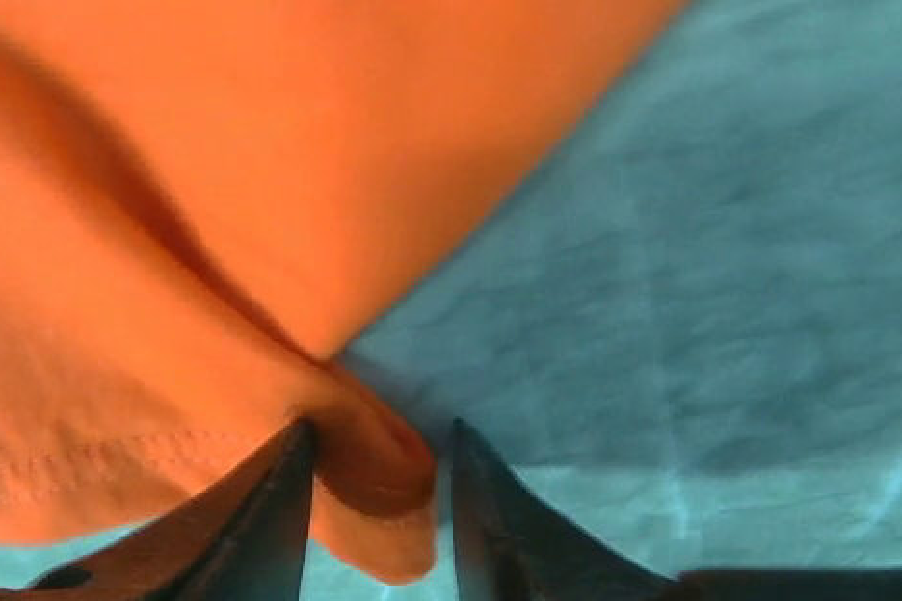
[request] The gripper must shift which way to line up with the orange cloth at column 118, row 153, left or right?
[reply] left
[request] Tell me whether the jaws would still fall short of the orange cloth at column 118, row 153 once pushed 2 in along their axis.
[reply] no
